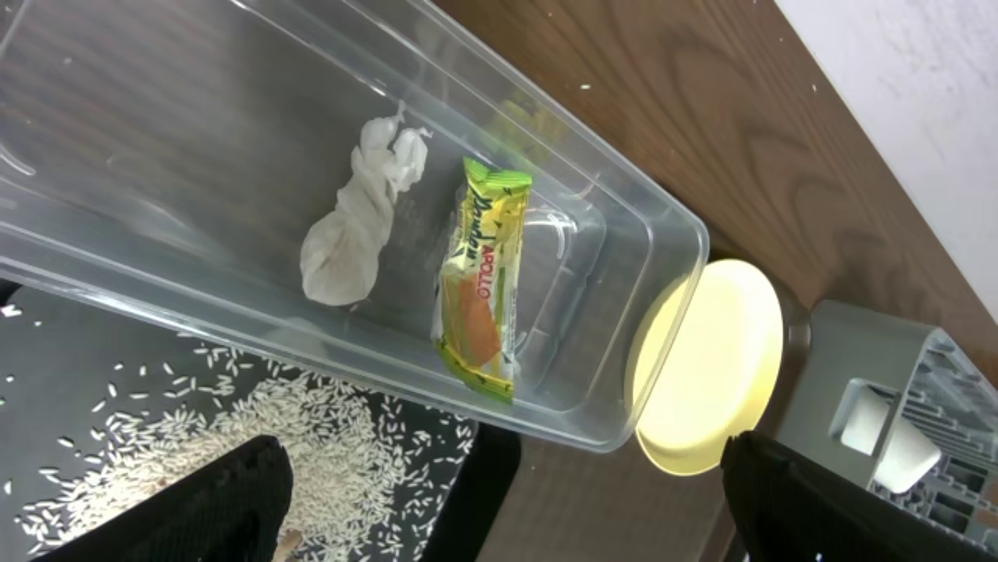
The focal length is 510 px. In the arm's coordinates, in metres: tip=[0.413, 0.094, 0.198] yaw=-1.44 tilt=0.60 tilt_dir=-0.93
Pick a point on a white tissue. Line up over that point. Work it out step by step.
White tissue: at (348, 236)
Spot straight below the gripper: (314, 296)
Error right in the picture ≈ 0.017 m
Error up in the picture ≈ 0.028 m
Picture right, in the arm's axes = (cos(yaw), sin(yaw)) = (cos(-1.44), sin(-1.44)) = (0.130, -0.991)
Picture up, in the arm's axes = (-sin(yaw), cos(yaw)) = (0.991, 0.130)
Move = error right × picture right + error up × picture up = 0.017 × (0.130, -0.991) + 0.028 × (0.991, 0.130) = (0.030, -0.013) m
Goal = tip + move = (0.413, 0.094) + (0.030, -0.013) = (0.443, 0.081) m
Distance to move = √(0.030² + (-0.013)²) = 0.033 m
Lined up before the move (within 0.02 m)? 0.033 ≥ 0.02, so no
